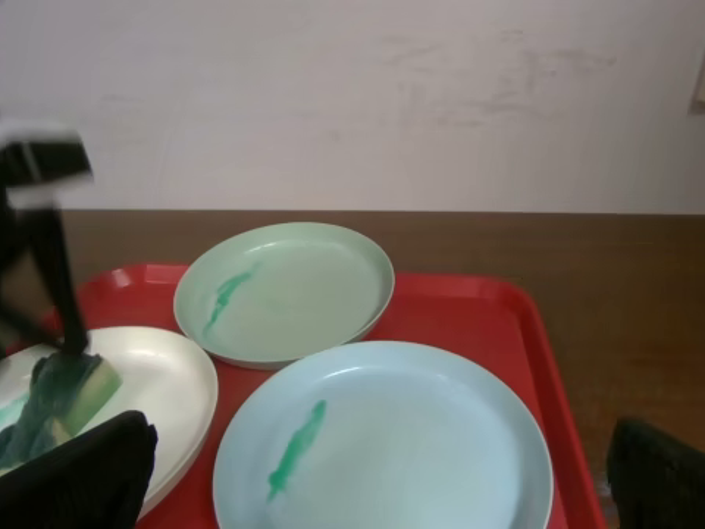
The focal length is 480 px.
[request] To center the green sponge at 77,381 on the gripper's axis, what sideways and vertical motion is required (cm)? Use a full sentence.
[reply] In the gripper frame, pointing the fingers straight at the green sponge at 77,381 calls for a shift of 19.6 cm to the left and 12.6 cm down.
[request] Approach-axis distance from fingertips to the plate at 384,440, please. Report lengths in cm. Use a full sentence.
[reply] Measured along the approach axis, the fingertips are short of the plate at 384,440 by 15.2 cm.
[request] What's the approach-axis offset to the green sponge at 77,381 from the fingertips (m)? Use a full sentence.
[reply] For the fingertips to be even with the green sponge at 77,381, the arm must advance 0.174 m.
